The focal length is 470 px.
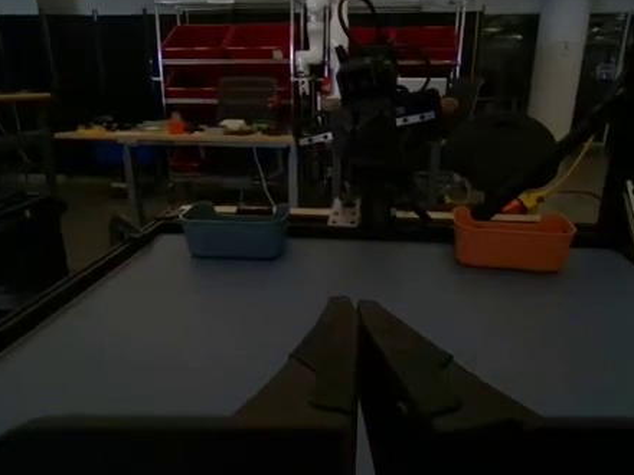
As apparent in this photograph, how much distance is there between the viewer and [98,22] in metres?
3.86

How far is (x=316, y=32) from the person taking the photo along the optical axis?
2.53 m

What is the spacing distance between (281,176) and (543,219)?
102.61 inches

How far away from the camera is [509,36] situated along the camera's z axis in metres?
4.25

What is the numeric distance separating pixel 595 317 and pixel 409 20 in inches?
168.90

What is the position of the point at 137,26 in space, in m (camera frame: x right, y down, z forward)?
(-1.478, -1.739, 3.848)

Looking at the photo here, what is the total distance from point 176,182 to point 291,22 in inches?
61.11

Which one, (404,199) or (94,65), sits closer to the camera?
(404,199)

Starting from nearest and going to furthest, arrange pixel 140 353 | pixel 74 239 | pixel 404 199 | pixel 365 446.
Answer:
1. pixel 365 446
2. pixel 140 353
3. pixel 404 199
4. pixel 74 239

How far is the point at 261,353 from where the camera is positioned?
1.449 ft

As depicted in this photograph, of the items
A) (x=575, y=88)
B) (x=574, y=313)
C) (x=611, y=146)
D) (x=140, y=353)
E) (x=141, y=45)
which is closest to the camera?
(x=140, y=353)

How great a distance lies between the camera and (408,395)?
6.5cm

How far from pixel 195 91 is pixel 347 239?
10.806 feet

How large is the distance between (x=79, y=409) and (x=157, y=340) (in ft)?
0.36

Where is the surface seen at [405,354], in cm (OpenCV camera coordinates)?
(1.5, 1.9, 7.7)

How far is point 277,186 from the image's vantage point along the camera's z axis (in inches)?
127.25

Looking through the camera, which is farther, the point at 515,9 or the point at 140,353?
the point at 515,9

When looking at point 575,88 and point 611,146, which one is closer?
point 611,146

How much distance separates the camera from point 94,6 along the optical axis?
4.01 meters

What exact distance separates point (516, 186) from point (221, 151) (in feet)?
9.13

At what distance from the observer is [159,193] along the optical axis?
369.3 cm

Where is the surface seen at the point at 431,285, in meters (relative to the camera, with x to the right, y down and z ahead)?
(0.144, 0.061, 0.586)

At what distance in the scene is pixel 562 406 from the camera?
0.36 m
